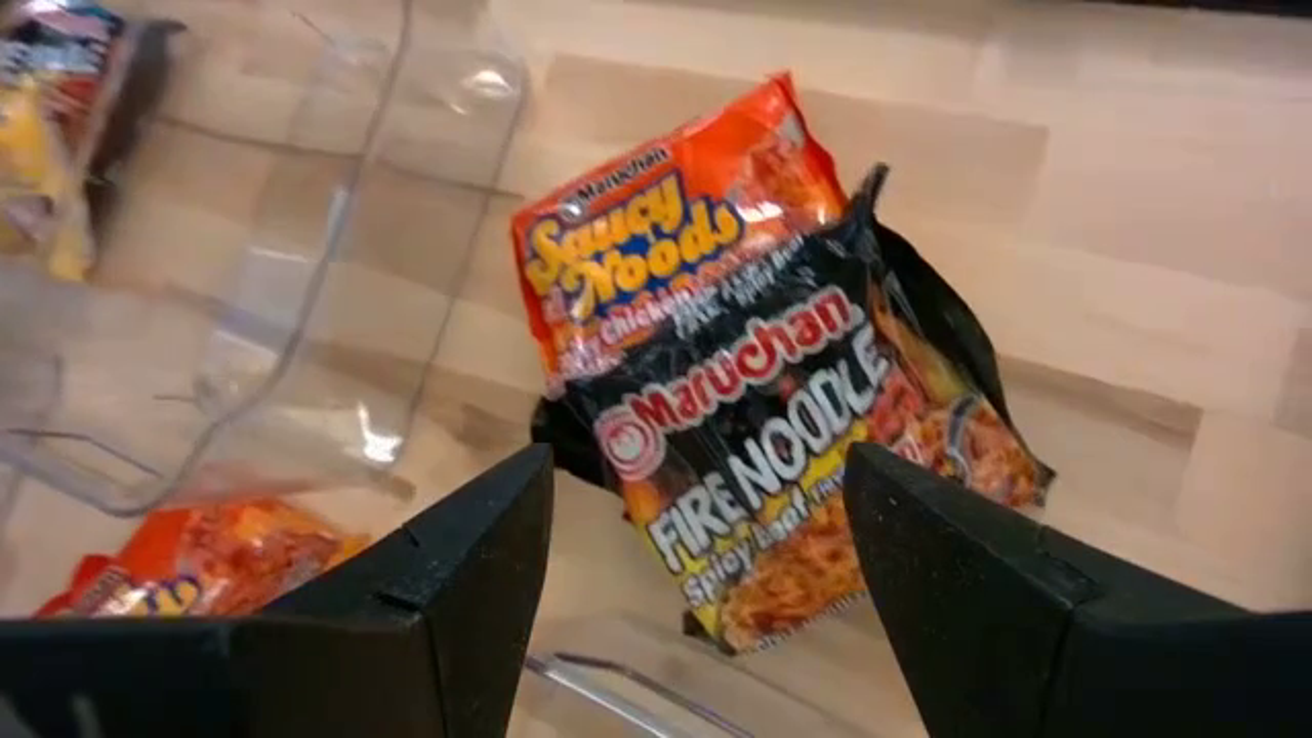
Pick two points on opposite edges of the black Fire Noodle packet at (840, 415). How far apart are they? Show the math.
Actual size ≈ 12.0 cm
Edge pixels: (652, 545), (977, 322)
Apparent size = √((977 − 652)² + (545 − 322)²) = 394 px
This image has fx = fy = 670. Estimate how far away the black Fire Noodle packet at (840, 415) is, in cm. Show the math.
Depth = focal length × actual size ÷ apparent size = 670 × 12.0 ÷ 394 = 20.4 cm
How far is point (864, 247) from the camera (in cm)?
19.1
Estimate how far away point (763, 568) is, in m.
0.210
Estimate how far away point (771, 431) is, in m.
0.202
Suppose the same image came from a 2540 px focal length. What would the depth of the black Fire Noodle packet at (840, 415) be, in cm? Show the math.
Depth = focal length × actual size ÷ apparent size = 2540 × 12.0 ÷ 394 = 77.4 cm
